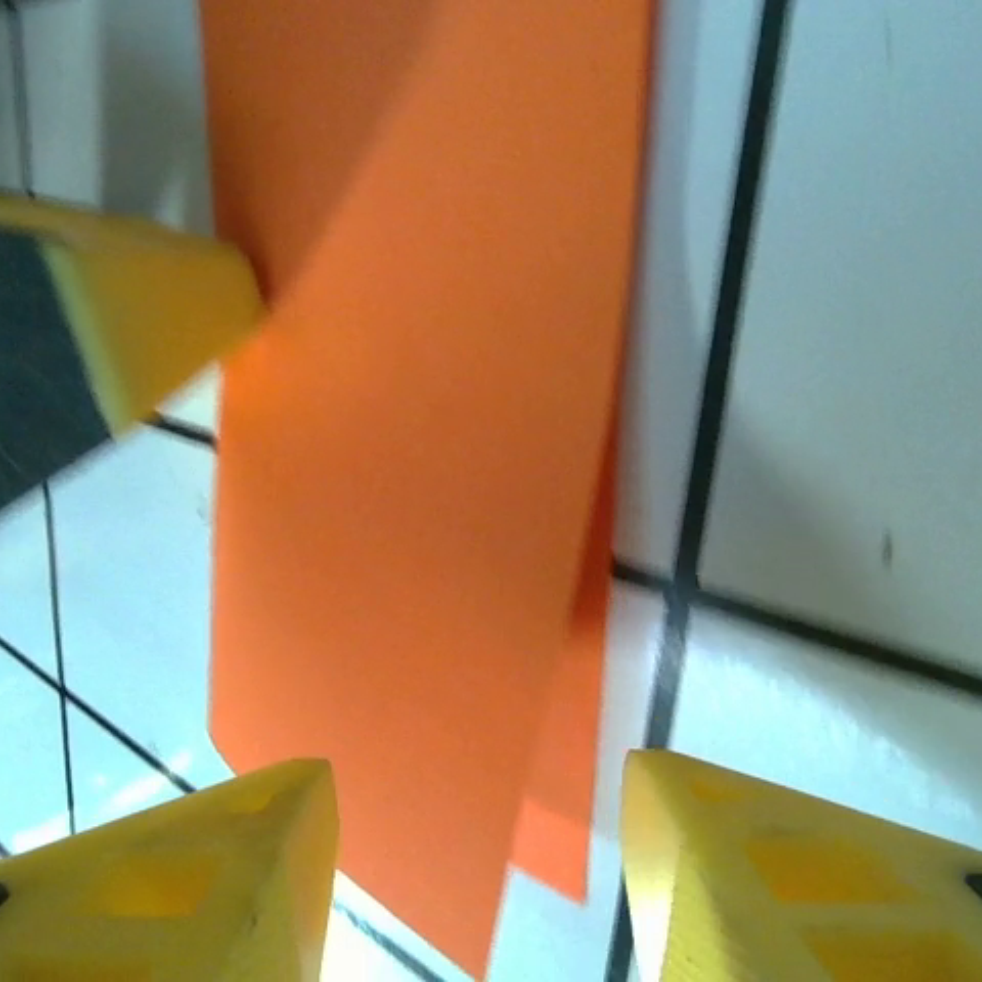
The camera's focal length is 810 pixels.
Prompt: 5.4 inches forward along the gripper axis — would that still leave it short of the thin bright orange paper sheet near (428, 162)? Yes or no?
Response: No

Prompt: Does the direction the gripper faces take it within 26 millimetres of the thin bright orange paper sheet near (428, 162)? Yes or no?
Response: No

